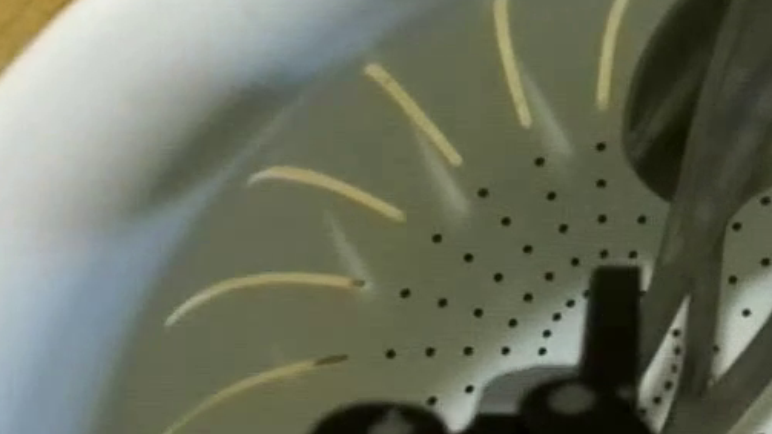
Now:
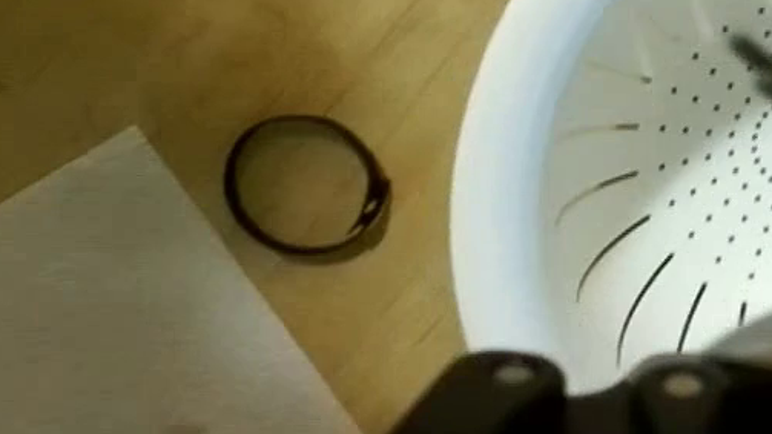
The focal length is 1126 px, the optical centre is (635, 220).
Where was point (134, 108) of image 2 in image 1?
out of view
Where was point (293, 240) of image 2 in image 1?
out of view
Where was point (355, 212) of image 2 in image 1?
out of view
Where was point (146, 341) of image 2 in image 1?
out of view
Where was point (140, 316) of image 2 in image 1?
out of view
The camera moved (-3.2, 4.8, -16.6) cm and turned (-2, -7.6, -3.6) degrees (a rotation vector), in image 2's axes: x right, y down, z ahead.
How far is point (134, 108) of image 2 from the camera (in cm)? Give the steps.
In image 1: out of view, so can't triangulate
Estimated depth ≈ 44.8 cm
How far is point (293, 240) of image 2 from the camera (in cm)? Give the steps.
In image 1: out of view, so can't triangulate
Estimated depth ≈ 46.8 cm
